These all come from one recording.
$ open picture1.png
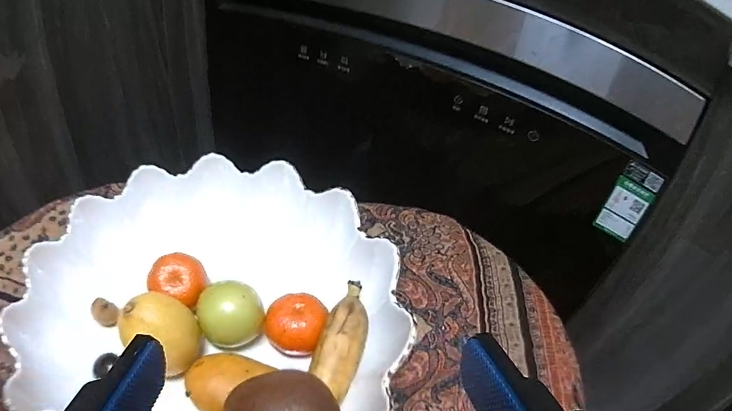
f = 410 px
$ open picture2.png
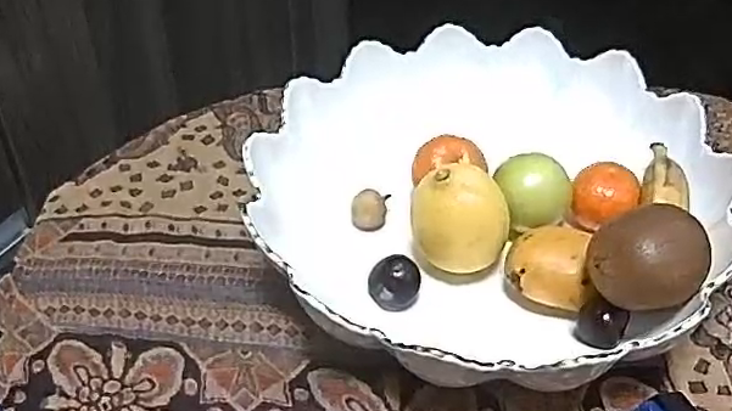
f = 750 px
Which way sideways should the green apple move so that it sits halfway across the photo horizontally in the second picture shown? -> left
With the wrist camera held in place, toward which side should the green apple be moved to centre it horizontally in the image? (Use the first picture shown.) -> right
